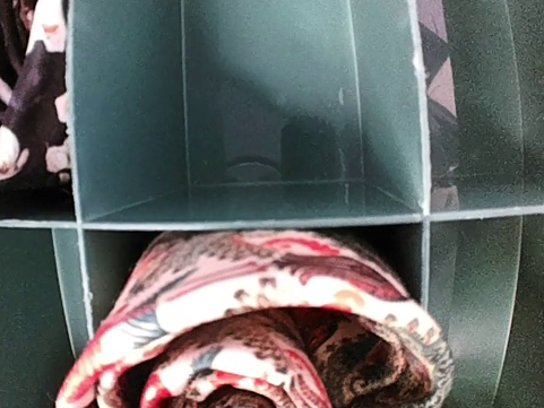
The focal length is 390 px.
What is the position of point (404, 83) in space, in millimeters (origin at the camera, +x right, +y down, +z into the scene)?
(24, -21, 64)

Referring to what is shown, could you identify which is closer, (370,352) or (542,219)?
(370,352)

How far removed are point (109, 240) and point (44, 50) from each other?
3.7cm

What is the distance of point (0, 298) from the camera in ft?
0.327

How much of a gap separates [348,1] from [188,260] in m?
0.104

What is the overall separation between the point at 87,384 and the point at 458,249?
0.120 meters

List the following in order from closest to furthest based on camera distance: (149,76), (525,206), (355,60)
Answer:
1. (525,206)
2. (149,76)
3. (355,60)

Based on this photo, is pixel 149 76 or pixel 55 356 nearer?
pixel 149 76

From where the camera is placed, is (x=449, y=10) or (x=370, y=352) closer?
(x=370, y=352)

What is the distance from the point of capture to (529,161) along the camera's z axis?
0.385ft

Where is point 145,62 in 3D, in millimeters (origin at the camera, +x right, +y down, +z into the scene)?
(-32, -36, 89)

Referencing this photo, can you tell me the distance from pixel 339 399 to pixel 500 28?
0.129m

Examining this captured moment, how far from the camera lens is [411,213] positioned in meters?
0.058

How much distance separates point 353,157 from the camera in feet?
0.404

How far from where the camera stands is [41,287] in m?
0.122

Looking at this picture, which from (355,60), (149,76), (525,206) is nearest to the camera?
(525,206)

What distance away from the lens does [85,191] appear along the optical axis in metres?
0.062

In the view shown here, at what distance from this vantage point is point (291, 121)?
12.4cm

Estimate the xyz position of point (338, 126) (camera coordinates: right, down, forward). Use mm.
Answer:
(22, -25, 122)

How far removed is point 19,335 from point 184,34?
0.393 feet

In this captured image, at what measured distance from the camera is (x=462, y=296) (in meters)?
0.126

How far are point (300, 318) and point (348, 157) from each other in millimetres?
68

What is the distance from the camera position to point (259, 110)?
124 millimetres
